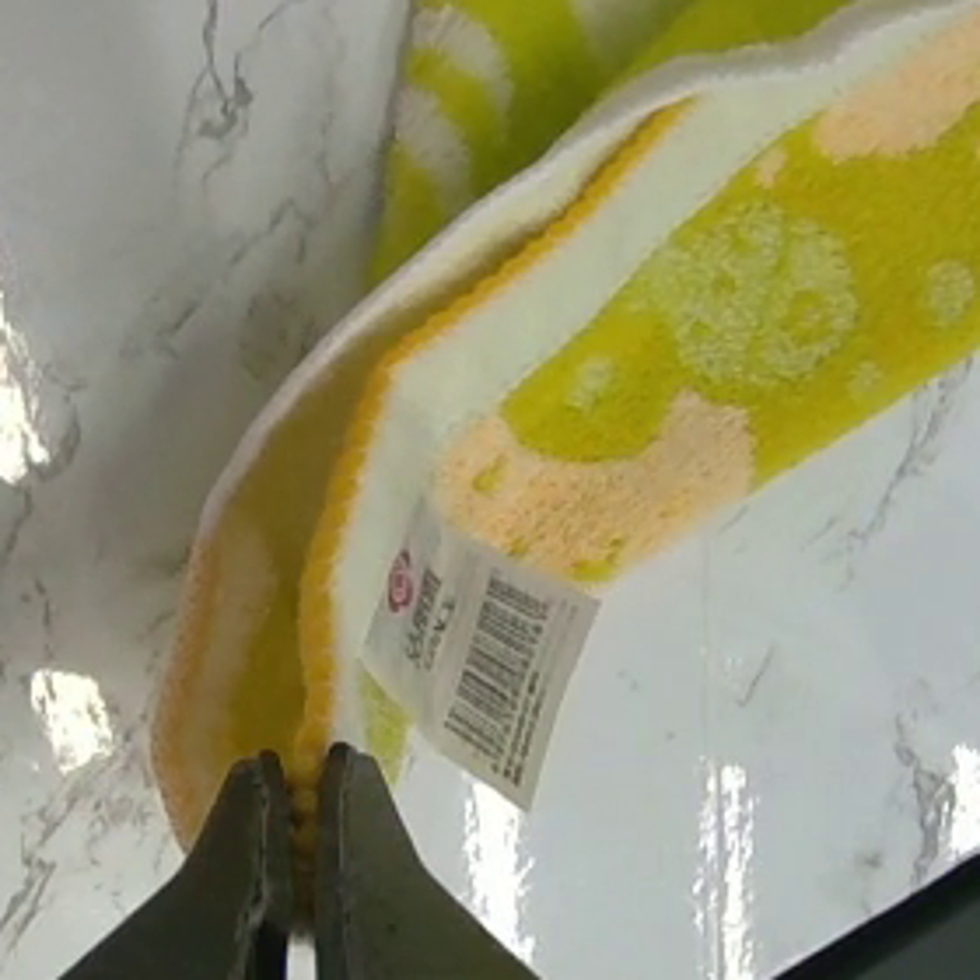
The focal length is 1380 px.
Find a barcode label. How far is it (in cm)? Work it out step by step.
Location: (477, 635)
Edges: (431, 736), (523, 567)
Size in pixels = sqrt((523 - 431)^2 + (736 - 567)^2) = 192 px
Physical size: about 2.6 cm
Depth = focal length * physical size / size in pixels = 1380 * 2.6 / 192 = 18.7 cm
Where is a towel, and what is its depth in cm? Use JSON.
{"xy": [796, 71], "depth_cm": 17.7}
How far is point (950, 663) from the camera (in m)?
0.298
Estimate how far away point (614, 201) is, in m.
0.182
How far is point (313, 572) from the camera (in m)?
0.161
